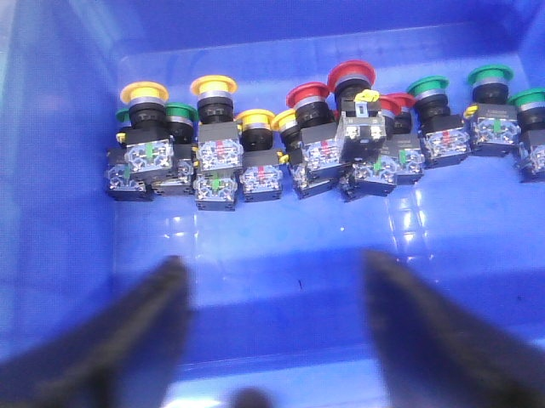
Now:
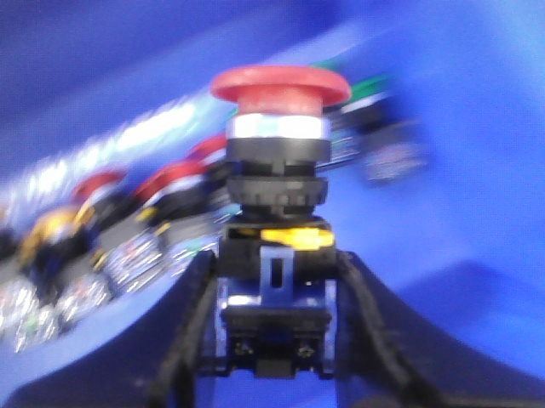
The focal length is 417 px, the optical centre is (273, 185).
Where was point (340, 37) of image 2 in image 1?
[514, 58]
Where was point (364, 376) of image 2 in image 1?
on the gripper
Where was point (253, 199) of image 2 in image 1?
moved
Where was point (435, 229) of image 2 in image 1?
out of view
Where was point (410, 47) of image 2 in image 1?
out of view
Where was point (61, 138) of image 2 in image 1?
[264, 65]
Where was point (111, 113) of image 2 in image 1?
[309, 59]
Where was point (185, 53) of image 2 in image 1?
[381, 34]
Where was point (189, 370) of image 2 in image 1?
on the gripper
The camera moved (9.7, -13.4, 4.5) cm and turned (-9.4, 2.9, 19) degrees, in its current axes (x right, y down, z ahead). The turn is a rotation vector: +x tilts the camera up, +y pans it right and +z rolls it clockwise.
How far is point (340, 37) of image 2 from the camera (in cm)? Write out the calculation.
Match in image 1: (514, 58)
Lens distortion: small
Corrected for the turn = (514, 58) rotated by (9.4, -2.9, -19) degrees = (437, -90)
Shift in y = -90 − 37 = -127 px
Pixels from centre = -90 − 185 = -275 px
Depth = (focal length × move down − pixels from centre × move ahead) / shift = (417 × (-13.4) − (-275) × 4.5) / (-127) = (-5587.8 − (-1237.5)) / (-127) = -4350.3 / (-127) = 34.3 cm
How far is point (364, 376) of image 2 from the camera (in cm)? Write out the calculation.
Match in image 1: it moves with the camera, so can't triangulate
Depth ≈ 8.0 cm
